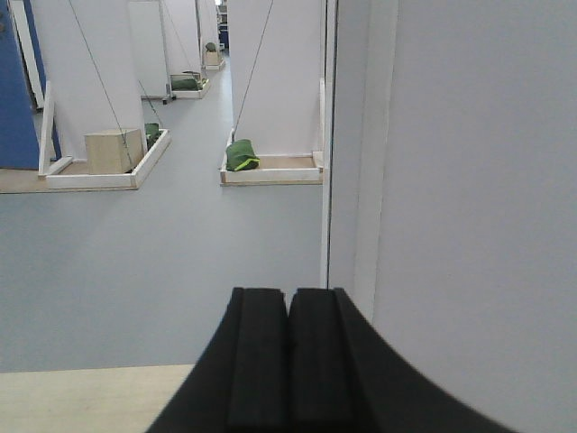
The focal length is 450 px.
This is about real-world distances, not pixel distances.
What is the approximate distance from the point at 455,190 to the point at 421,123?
8.6 cm

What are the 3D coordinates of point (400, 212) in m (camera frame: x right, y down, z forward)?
(0.135, 0.011, 0.540)

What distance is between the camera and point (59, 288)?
1798 millimetres

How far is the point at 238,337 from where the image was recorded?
91 millimetres

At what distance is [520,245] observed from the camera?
1.657 feet

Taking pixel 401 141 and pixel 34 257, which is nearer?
pixel 401 141

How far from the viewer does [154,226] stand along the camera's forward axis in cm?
230.0

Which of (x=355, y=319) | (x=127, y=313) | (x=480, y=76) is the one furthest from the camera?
(x=127, y=313)

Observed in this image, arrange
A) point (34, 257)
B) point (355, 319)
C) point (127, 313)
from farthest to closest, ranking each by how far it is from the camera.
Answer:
1. point (34, 257)
2. point (127, 313)
3. point (355, 319)

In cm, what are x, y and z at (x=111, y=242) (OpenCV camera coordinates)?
(-84.8, 18.5, 215.1)

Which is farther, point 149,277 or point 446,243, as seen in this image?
point 149,277

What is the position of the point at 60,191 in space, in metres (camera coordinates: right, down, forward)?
(-1.406, -0.074, 2.780)

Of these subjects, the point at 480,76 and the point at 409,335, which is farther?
the point at 409,335

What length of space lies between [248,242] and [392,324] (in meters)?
1.564

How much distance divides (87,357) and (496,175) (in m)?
1.373

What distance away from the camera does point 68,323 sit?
158.8 centimetres

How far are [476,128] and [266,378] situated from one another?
0.437m

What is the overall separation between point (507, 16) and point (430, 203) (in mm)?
204

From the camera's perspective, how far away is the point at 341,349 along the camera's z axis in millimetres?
91

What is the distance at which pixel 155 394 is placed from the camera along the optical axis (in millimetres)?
1265

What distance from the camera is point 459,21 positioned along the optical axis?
42.4cm

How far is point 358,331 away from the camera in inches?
3.72

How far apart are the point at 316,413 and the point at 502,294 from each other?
530 mm
